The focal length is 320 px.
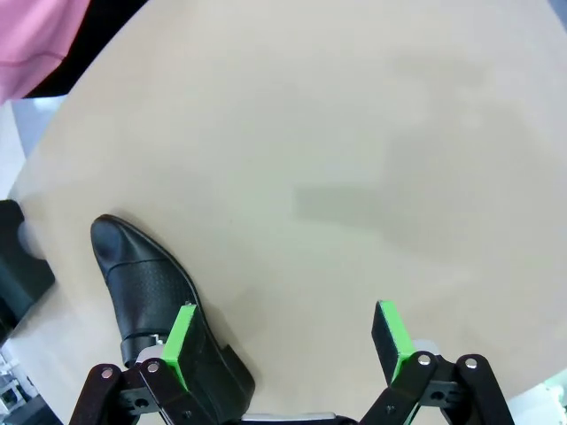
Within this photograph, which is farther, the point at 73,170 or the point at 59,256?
the point at 59,256

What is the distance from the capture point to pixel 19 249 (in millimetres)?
378

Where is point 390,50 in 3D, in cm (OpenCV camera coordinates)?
(8.8, -13.9, 22.7)

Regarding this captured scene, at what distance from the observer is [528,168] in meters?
0.21

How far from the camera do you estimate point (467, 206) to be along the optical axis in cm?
23.9

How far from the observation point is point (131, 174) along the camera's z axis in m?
0.32

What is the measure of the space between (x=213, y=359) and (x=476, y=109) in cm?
34.3

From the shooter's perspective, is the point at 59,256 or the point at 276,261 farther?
the point at 59,256

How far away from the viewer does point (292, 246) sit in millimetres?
291

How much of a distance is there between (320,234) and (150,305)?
178 millimetres

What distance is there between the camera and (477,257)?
24.5cm

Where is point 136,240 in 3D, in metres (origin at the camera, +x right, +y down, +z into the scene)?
(-0.155, 0.022, 0.314)

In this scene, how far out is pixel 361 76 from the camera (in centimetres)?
23.9

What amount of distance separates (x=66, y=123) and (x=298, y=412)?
47.1cm

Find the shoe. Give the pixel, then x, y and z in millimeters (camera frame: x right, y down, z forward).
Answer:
(150, 283), at (-133, 64, 297)

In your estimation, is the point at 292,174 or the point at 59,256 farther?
the point at 59,256

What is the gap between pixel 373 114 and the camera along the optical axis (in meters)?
0.24

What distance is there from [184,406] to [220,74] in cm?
27.2
